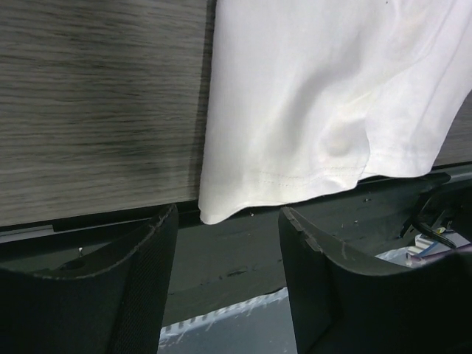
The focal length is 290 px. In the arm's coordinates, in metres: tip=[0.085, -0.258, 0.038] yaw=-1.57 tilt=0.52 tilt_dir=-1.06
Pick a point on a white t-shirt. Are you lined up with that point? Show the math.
White t-shirt: at (335, 94)
Where the gripper would land: (215, 194)
Offset right in the picture ≈ 0.069 m
Offset up in the picture ≈ 0.049 m
Picture right, in the arm's axes = (cos(yaw), sin(yaw)) = (cos(-1.57), sin(-1.57)) = (0.001, -1.000)
Picture up, in the arm's axes = (-sin(yaw), cos(yaw)) = (1.000, 0.001)
Move = offset right · picture right + offset up · picture up = 0.069 · (0.001, -1.000) + 0.049 · (1.000, 0.001) = (0.049, -0.069) m
New position = tip + move = (0.085, -0.258) + (0.049, -0.069) = (0.134, -0.327) m
Length of the move = √(0.049² + (-0.069)²) = 0.085 m
Lined up (within 0.02 m)? 0.085 ≥ 0.02, so no
